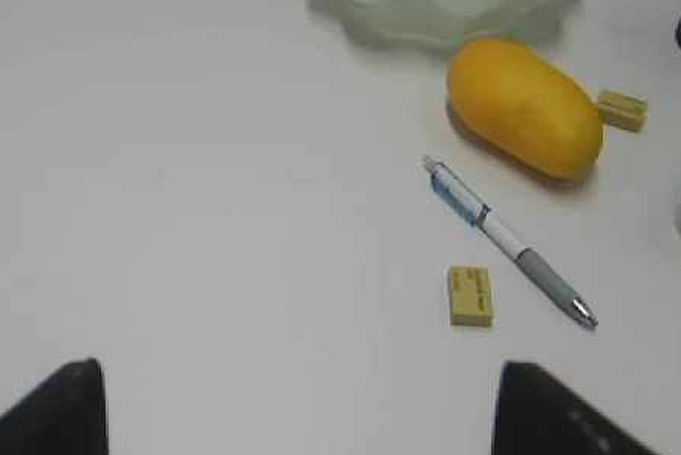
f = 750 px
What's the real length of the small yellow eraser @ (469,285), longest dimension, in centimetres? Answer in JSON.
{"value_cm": 3.3}
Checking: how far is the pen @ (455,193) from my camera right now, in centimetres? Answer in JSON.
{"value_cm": 46.7}
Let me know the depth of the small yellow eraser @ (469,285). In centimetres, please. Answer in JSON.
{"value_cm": 41.6}
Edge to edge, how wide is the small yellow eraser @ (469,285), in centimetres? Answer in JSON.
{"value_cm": 2.2}
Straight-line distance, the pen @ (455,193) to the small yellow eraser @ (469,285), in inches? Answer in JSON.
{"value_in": 2.9}
